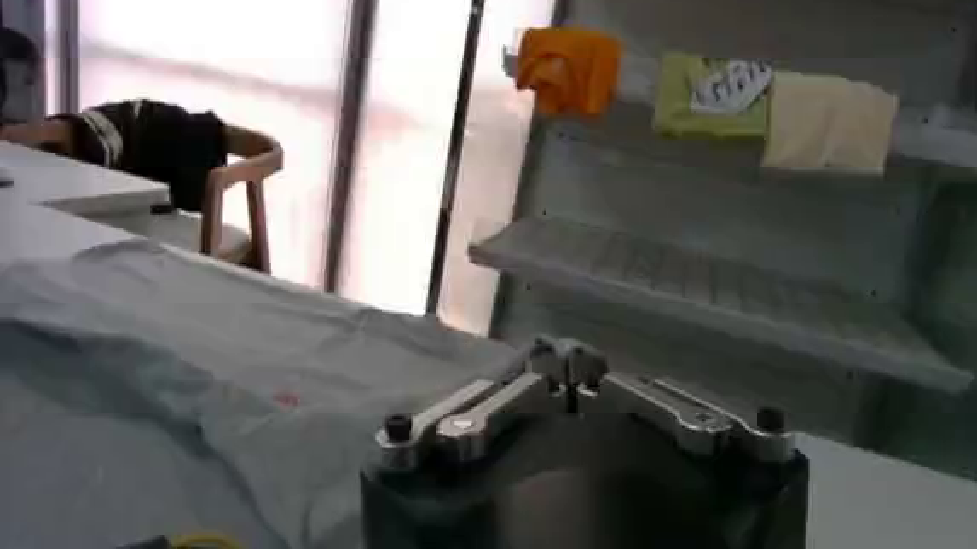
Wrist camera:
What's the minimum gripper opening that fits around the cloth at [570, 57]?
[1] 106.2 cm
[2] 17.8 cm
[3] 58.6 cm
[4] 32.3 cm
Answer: [2]
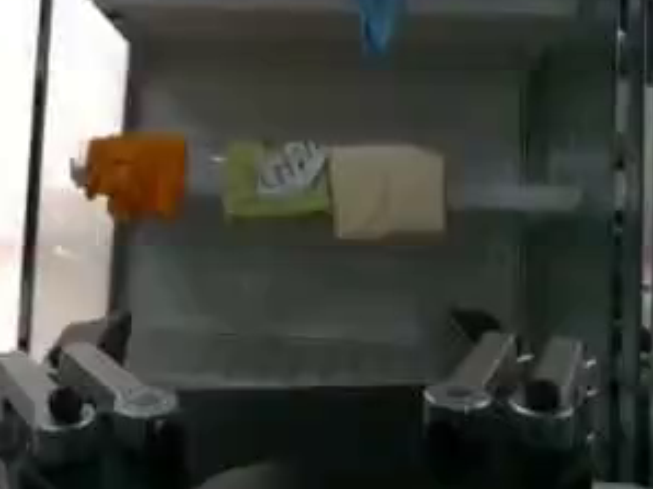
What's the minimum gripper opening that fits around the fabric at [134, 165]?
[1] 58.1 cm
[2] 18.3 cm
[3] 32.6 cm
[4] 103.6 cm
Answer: [2]
